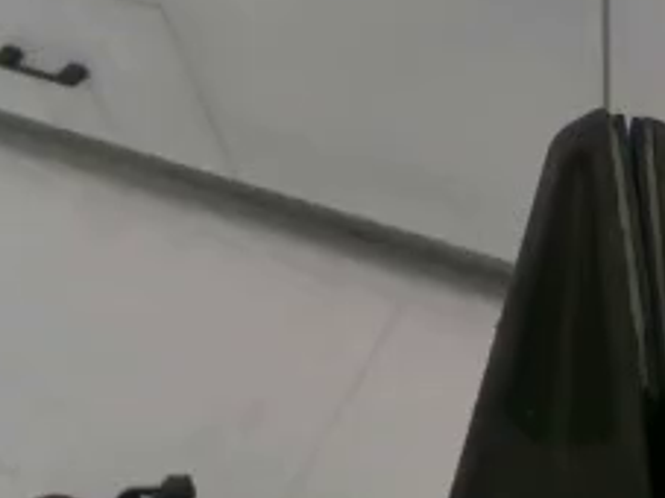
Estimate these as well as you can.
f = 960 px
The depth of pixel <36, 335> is one hundred ten centimetres.
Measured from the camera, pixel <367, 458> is ninety-two centimetres away.
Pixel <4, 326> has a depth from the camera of one hundred eleven centimetres.
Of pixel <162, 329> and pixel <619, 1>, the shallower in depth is pixel <619, 1>.
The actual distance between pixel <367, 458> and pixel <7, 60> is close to fifty-three centimetres.
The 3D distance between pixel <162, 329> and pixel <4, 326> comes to seventeen centimetres.
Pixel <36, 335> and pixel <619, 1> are seventy-five centimetres apart.
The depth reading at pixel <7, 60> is one hundred three centimetres.
